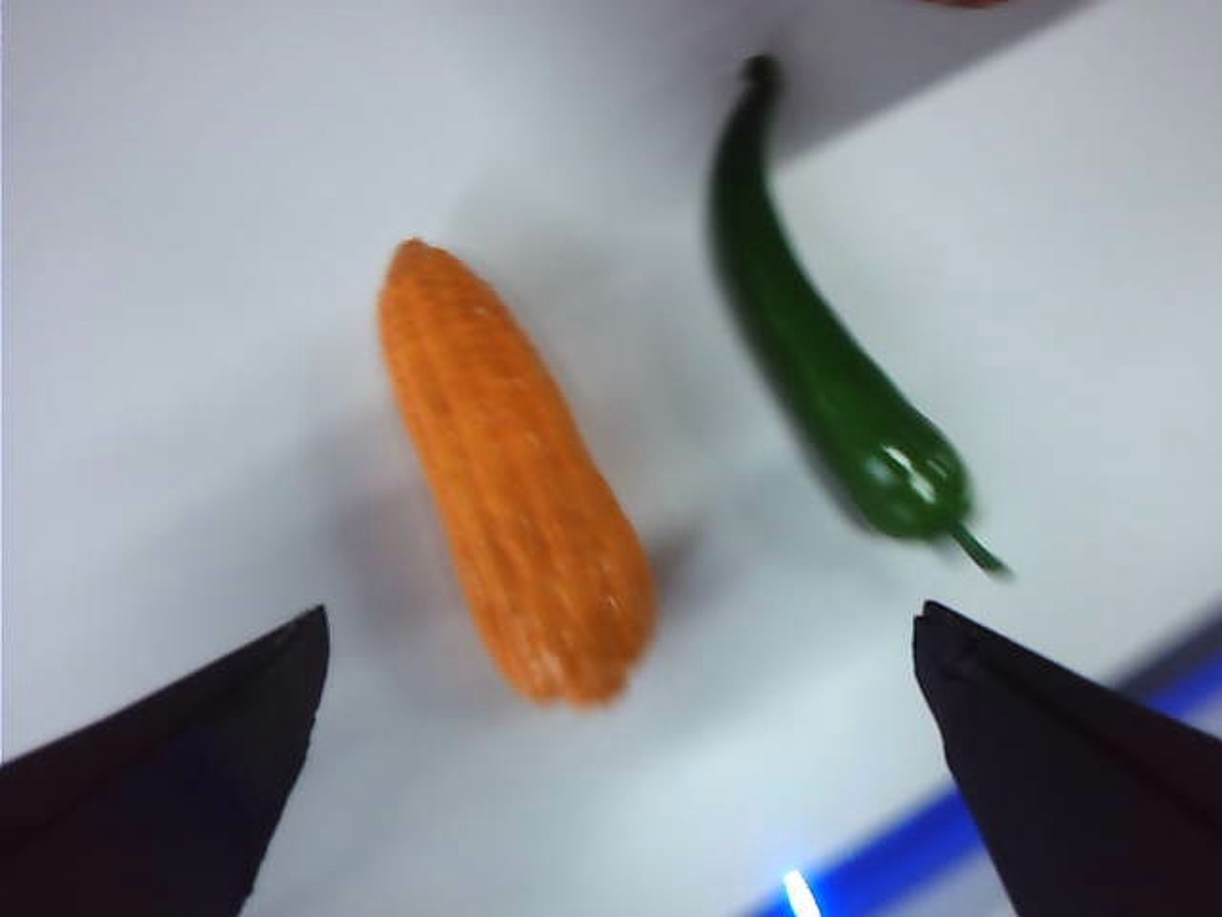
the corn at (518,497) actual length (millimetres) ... 141
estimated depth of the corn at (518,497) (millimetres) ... 207
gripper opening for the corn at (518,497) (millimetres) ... 40
